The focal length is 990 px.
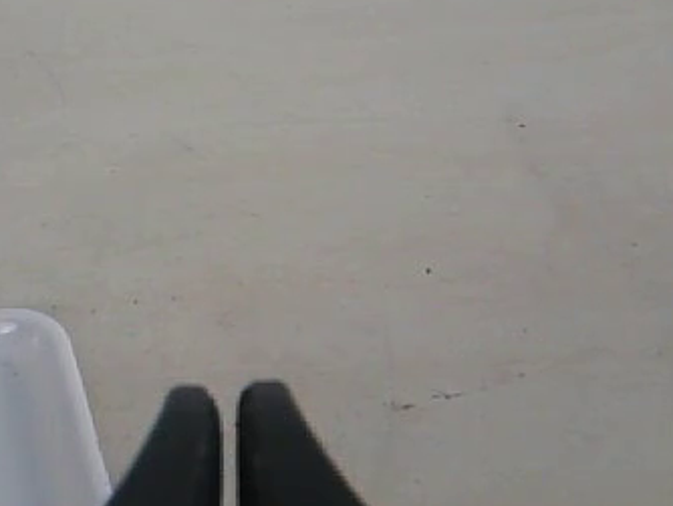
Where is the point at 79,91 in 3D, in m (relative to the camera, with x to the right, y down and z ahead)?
(-0.147, -0.092, 0.554)

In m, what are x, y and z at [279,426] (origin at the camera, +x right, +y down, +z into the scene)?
(-0.006, 0.018, 0.105)

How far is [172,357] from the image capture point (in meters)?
0.384

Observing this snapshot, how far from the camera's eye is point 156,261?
0.431 metres

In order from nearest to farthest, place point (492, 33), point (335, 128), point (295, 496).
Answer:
point (295, 496)
point (335, 128)
point (492, 33)

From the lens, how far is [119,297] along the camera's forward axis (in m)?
0.412

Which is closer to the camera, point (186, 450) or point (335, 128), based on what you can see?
point (186, 450)

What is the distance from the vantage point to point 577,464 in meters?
0.343

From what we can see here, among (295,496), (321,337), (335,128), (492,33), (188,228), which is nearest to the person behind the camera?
(295,496)

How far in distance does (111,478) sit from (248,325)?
3.41 inches

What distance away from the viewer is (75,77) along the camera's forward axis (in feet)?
1.862

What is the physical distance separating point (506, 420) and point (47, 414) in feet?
0.537

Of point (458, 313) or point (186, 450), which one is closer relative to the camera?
point (186, 450)

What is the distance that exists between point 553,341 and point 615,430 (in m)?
0.044

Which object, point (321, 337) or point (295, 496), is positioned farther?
point (321, 337)

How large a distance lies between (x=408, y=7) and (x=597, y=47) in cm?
12.0

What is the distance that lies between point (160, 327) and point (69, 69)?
24.4 cm

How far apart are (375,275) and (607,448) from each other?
0.115 metres

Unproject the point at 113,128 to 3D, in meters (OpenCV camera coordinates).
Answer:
(-0.119, -0.067, 0.521)

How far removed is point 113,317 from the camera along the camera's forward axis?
40.2cm

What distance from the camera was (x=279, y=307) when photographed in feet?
1.328

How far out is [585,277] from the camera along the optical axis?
0.414m

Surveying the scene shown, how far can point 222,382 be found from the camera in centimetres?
37.3
